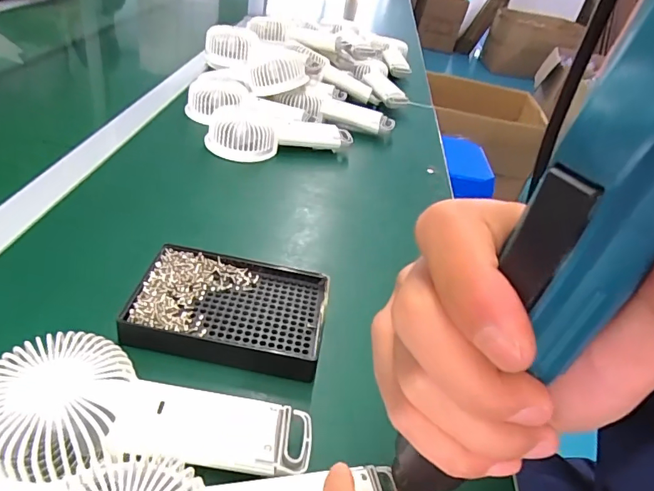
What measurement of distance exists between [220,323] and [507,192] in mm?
1745

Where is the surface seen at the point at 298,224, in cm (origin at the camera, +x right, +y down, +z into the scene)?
(-3.0, -2.1, 45.7)

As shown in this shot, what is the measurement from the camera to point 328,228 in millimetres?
458

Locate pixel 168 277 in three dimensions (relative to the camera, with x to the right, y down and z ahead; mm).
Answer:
(-120, 24, 337)

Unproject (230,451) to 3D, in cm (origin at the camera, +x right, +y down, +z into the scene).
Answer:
(-5.2, 11.1, 24.1)

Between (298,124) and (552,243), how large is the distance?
0.49 m

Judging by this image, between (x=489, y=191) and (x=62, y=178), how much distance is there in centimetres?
100.9

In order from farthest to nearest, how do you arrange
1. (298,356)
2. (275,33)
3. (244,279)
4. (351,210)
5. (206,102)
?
1. (275,33)
2. (206,102)
3. (351,210)
4. (244,279)
5. (298,356)

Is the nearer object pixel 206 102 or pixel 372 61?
pixel 206 102

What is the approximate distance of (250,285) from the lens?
0.35 m

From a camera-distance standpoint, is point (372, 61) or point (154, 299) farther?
point (372, 61)

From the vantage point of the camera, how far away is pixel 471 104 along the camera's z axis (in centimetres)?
184.3

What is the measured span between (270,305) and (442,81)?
179.4 centimetres

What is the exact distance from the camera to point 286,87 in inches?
23.98

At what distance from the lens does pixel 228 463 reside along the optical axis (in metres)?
0.24

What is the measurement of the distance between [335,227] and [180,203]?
0.534ft

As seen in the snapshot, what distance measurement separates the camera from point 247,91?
0.62 m

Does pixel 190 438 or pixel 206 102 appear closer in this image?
pixel 190 438

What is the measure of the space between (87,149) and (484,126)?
149.3 centimetres

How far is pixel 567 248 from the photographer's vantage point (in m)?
0.11

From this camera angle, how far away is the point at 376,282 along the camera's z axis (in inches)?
16.03

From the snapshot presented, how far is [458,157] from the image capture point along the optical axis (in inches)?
49.60

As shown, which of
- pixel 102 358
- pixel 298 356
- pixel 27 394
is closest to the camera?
pixel 27 394
